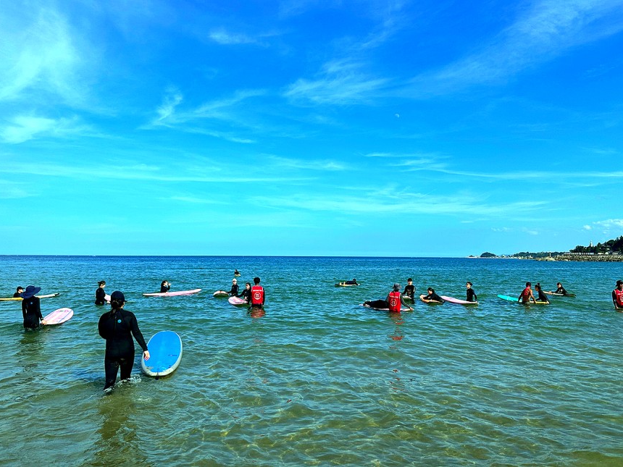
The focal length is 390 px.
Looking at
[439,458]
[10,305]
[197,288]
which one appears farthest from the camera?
[197,288]

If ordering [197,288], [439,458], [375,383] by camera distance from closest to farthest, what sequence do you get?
[439,458] < [375,383] < [197,288]

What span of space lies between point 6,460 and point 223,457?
11.2 feet

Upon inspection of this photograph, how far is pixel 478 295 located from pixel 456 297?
2060mm

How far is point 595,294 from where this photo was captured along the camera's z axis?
34.0 metres

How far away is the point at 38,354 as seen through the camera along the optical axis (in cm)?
1231

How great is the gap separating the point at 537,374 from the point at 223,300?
66.1 ft

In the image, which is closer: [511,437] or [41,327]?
[511,437]

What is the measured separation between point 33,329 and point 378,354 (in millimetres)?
14171

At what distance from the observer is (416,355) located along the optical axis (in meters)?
12.3

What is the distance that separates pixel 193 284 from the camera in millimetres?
43811

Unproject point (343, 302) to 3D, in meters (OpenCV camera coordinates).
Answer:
(2.15, 4.76, 26.62)

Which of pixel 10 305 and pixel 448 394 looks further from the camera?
pixel 10 305

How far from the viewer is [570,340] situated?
15109mm

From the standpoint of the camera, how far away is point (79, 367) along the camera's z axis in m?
10.9

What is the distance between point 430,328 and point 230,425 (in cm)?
1188

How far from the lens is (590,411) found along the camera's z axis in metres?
8.15

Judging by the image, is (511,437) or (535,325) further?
(535,325)

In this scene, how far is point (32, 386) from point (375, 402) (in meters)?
8.26

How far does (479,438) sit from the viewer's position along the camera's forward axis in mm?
6933

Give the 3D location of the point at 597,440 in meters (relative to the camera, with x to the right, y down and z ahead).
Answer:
(5.02, 3.65, 6.93)

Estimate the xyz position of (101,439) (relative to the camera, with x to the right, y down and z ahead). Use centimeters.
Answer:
(-370, 364, 668)

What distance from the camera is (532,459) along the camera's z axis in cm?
629
